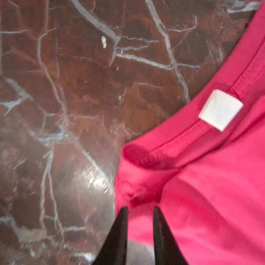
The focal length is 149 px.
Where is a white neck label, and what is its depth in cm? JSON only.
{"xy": [220, 110], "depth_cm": 11.8}
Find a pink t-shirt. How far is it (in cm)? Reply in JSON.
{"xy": [261, 183], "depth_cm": 12.7}
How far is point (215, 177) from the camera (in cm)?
13.0
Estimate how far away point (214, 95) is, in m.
0.118
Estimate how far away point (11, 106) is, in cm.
14.4
